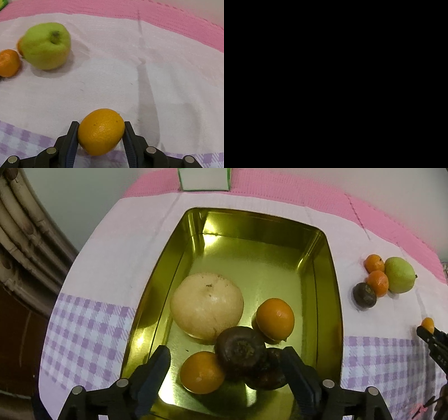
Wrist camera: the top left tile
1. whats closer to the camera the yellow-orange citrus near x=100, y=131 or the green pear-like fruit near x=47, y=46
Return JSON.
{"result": "yellow-orange citrus"}
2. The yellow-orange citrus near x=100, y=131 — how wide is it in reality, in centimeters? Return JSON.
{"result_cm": 4.0}
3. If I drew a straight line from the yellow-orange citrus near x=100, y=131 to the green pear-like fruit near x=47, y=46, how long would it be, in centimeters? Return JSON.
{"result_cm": 9.9}
